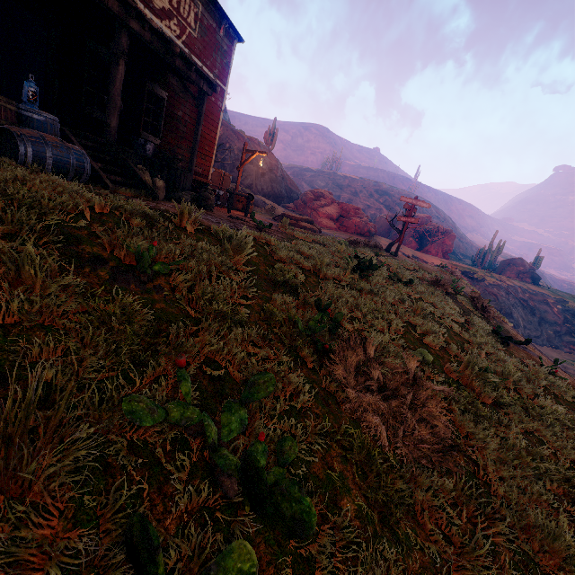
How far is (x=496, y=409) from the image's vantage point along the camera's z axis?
151 inches

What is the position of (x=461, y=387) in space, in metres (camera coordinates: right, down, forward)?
(2.28, 1.32, 3.78)

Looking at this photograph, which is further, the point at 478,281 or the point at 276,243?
the point at 478,281

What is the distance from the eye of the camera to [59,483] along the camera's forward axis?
3.63 feet

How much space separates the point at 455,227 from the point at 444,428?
7493cm

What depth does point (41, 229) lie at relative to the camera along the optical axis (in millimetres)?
2332

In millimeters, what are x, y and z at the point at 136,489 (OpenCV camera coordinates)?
(-666, 887, 1265)

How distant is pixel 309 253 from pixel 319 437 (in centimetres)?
483

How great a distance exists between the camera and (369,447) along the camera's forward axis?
7.38ft

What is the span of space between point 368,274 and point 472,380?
314 cm

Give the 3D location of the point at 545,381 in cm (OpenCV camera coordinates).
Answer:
(489, 178, 544)

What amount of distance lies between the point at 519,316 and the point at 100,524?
125 feet

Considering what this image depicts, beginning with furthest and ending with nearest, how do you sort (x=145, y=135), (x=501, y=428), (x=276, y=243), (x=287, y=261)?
(x=145, y=135) → (x=276, y=243) → (x=287, y=261) → (x=501, y=428)

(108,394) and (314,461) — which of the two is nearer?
(108,394)

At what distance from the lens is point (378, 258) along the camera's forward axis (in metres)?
11.6

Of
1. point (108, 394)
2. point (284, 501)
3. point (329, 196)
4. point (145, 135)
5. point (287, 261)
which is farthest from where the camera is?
point (329, 196)

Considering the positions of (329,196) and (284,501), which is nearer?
(284,501)

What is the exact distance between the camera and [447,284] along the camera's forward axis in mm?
9367

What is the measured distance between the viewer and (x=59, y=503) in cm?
110

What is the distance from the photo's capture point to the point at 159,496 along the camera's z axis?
1.30m

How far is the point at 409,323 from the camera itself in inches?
207

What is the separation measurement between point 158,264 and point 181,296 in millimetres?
397

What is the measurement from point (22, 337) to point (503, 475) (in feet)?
12.5
